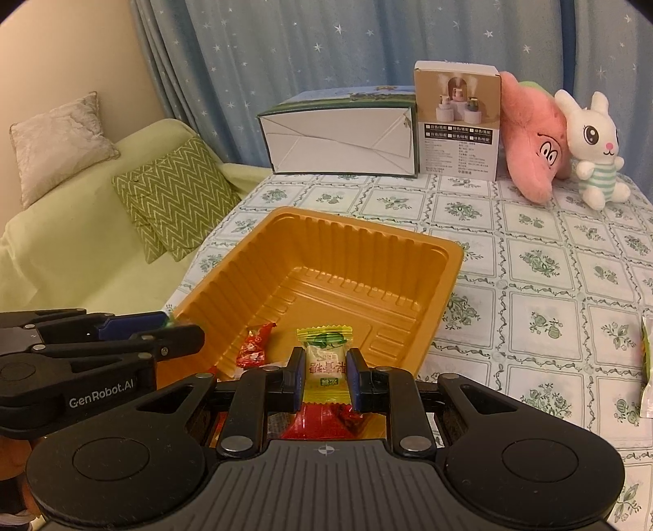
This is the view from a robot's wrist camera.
Input: I'd like the distance from the camera to point [244, 25]. A rough figure will do.
Output: 74 cm
Input: distance camera point [352, 457]
A rough figure will do.
Output: 5 cm
Input: Determine the distance from point [476, 452] to point [516, 179]. A rough figure will do.
Output: 46 cm
Input: Distance between point [408, 264] and point [352, 457] please
A rough figure will do.
Output: 25 cm
